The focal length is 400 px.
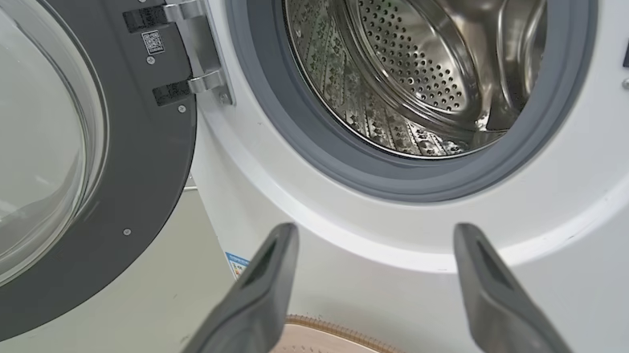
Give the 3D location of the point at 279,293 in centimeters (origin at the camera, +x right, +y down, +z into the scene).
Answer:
(-0.8, 2.7, 9.2)

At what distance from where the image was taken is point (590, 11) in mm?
255

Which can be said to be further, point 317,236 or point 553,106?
point 317,236

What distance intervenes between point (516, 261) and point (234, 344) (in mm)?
353

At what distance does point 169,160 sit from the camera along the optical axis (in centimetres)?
47.1

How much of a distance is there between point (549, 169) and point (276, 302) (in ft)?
1.018

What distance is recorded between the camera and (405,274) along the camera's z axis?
453 mm

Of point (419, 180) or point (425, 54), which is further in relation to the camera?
point (425, 54)

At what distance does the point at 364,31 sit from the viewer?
0.778 meters

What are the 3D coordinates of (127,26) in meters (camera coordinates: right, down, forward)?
(-0.174, -0.140, 0.410)

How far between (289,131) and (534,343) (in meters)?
0.423

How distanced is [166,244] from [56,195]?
1.963 feet

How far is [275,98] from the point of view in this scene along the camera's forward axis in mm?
465

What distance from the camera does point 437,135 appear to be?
0.742 meters

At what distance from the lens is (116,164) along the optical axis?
0.433m

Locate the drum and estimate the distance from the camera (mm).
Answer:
(421, 48), 722 mm

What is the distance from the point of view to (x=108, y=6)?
0.395m
